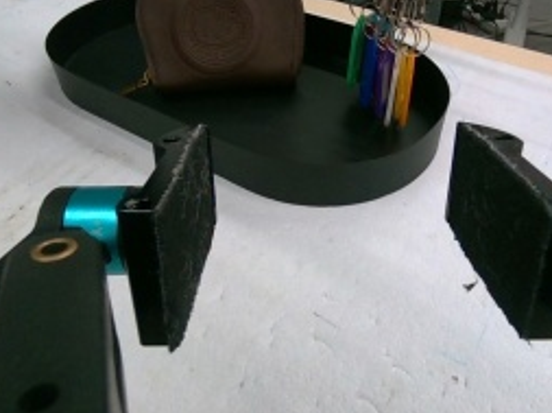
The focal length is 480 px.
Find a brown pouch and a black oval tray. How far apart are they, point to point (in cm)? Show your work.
Brown pouch: at (219, 1), depth ≈ 30.6 cm
Black oval tray: at (302, 147), depth ≈ 28.9 cm
Gap in the image plane ≈ 11.0 cm
Depth gap = 30.6 − 28.9 = 1.7 cm
Total distance = √(gap in the image plane² + depth gap²) = √(11.0² + 1.7²) = 11.1 cm
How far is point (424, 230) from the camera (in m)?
0.241
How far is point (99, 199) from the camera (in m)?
0.086
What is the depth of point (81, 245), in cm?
7.4
